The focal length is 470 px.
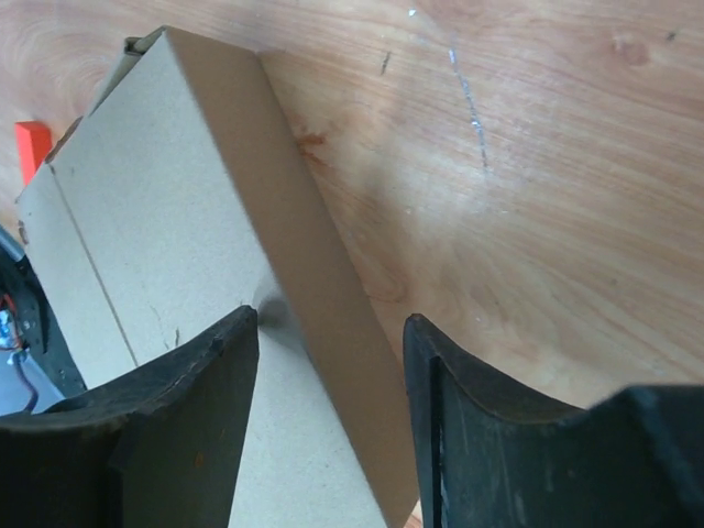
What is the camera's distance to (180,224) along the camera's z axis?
0.160 metres

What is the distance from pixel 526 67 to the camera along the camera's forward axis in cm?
13.0

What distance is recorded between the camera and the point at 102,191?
178 mm

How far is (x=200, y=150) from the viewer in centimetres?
14.9

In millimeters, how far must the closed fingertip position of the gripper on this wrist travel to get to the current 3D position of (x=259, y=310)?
23

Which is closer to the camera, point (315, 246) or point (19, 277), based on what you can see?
point (315, 246)

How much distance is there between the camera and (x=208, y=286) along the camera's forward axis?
15.9 centimetres

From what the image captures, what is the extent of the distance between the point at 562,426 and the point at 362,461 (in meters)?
0.117

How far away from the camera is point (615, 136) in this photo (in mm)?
122

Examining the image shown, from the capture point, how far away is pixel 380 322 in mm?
188

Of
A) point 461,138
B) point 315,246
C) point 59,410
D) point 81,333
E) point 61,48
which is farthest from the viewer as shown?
point 61,48

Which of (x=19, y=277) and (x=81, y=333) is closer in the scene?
(x=81, y=333)

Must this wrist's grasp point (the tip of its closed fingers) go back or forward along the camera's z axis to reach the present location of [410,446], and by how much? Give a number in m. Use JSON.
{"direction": "forward", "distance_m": 0.021}

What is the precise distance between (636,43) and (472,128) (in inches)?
1.81

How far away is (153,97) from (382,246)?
0.307 ft

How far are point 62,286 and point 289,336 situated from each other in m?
0.128

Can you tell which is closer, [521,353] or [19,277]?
[521,353]

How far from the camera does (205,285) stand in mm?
160

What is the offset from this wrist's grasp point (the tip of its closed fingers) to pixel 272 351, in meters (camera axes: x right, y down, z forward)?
(-0.019, 0.011, 0.003)

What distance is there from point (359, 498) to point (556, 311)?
84mm

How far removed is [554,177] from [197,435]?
0.371 feet

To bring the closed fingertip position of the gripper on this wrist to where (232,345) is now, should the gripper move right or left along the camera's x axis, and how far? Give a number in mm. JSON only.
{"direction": "left", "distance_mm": 22}

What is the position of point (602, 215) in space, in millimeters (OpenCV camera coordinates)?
(69, -13, 129)

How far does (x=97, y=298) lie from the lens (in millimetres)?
197

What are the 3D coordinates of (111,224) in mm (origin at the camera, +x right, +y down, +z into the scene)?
(-93, -15, 180)

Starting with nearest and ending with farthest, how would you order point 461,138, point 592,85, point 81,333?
1. point 592,85
2. point 461,138
3. point 81,333

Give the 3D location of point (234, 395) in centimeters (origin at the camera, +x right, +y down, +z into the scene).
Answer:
(-2.9, 3.2, 11.6)
